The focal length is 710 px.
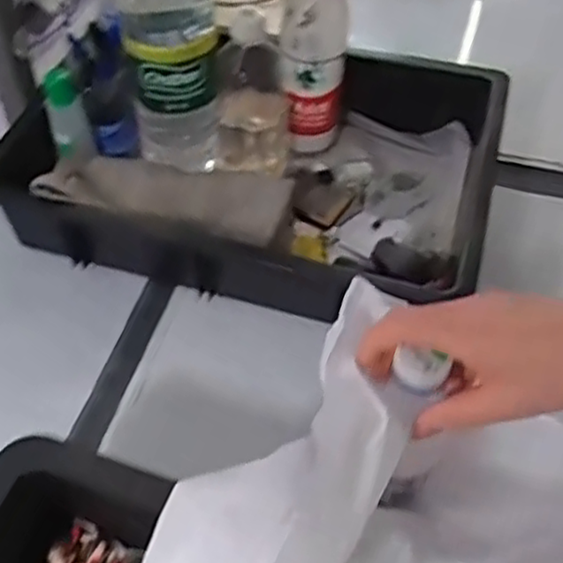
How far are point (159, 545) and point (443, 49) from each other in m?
2.047

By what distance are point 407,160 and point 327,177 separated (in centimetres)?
10.1

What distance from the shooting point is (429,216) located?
714mm

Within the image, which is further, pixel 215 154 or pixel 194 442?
pixel 215 154

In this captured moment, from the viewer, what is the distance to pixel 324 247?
0.690 m

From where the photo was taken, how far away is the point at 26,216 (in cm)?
65.1

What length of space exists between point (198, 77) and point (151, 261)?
0.579ft

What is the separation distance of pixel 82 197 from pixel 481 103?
412mm

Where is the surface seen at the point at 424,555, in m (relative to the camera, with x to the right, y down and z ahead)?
(0.078, 0.149, 0.386)

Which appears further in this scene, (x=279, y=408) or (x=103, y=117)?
(x=103, y=117)

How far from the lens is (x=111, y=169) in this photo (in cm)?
66.7

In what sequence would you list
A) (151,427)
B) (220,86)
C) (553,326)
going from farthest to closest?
(220,86) > (151,427) > (553,326)

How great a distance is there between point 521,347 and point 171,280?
0.366m

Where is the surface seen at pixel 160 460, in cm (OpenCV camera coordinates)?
(-10.5, 15.5, 60.8)

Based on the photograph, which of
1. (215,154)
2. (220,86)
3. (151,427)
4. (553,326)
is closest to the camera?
(553,326)

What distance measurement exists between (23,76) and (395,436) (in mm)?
522

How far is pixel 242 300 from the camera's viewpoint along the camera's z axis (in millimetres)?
647

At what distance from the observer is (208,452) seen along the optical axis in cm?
60.9

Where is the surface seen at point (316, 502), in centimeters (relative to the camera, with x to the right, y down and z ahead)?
(1.8, 11.5, 36.8)

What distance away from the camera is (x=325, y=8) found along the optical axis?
25.50 inches

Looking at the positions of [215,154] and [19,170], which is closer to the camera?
[19,170]

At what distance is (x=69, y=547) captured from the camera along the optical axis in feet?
1.555

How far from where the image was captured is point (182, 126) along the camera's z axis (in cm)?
70.2
